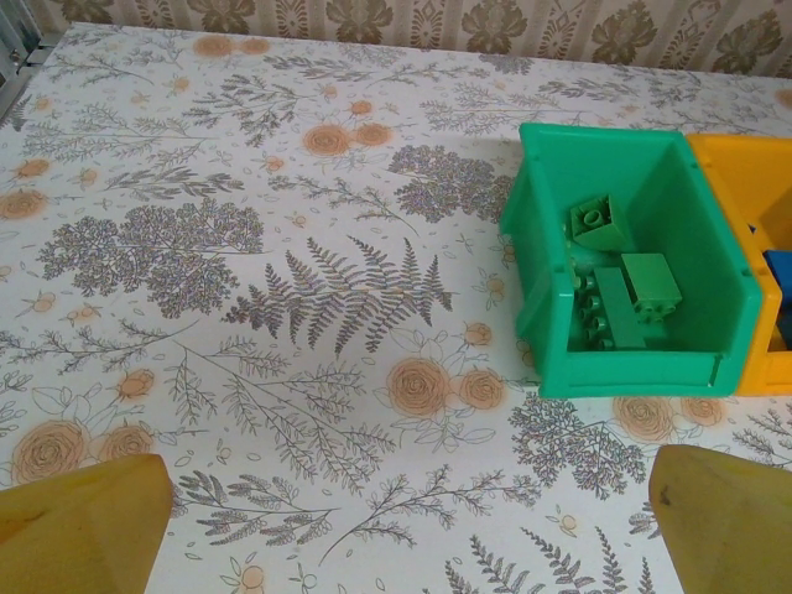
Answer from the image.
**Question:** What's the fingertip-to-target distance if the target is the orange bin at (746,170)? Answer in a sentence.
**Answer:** Right now, the orange bin at (746,170) is 39.5 centimeters from the gripper tips.

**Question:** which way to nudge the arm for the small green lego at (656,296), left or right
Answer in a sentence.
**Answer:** Compared with the jaws, the small green lego at (656,296) is off to the right.

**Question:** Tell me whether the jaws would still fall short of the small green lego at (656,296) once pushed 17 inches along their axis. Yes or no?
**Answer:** no

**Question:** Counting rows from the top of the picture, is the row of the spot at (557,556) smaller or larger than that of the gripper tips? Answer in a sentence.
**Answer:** The row number is larger for the spot at (557,556).

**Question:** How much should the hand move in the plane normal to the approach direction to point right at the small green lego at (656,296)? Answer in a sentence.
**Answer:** It's 16.8 centimeters right and 6.6 centimeters down in the gripper's frame.

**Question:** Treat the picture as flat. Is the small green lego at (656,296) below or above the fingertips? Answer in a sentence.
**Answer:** In the picture, the small green lego at (656,296) is above the fingertips.

